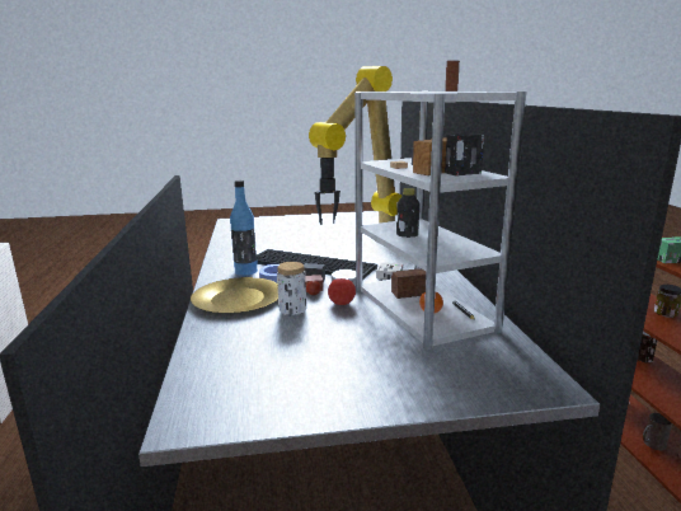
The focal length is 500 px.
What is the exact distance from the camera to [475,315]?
1.28 m

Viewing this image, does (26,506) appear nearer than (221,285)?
No

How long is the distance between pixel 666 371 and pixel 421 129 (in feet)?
4.81

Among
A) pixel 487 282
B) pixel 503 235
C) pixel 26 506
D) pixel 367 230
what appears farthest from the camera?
pixel 26 506

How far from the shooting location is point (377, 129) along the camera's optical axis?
179.1 centimetres

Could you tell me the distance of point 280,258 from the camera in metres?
1.73

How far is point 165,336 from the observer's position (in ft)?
5.82

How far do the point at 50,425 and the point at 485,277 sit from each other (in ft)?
3.80

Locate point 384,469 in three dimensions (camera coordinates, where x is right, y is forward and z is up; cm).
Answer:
(16.4, 187.0, -79.9)

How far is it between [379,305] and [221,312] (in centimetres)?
42.5

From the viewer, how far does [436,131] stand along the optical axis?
1.00 m

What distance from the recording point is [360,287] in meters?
1.49

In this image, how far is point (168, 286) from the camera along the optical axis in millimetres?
1869

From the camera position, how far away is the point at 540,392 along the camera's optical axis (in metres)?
0.99

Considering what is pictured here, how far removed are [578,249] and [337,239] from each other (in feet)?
3.55

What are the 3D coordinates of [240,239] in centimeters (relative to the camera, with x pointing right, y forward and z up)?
(-31.6, 159.1, 5.0)

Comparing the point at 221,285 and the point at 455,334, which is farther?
the point at 221,285

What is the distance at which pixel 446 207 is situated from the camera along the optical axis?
1.81 metres

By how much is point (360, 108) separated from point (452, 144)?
0.31 m

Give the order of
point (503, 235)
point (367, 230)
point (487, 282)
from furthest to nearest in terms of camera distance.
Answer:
point (487, 282)
point (367, 230)
point (503, 235)

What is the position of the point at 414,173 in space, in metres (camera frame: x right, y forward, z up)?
(0.176, 1.187, 0.194)

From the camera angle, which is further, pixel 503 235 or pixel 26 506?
pixel 26 506

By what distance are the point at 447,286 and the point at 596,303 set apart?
1.810ft
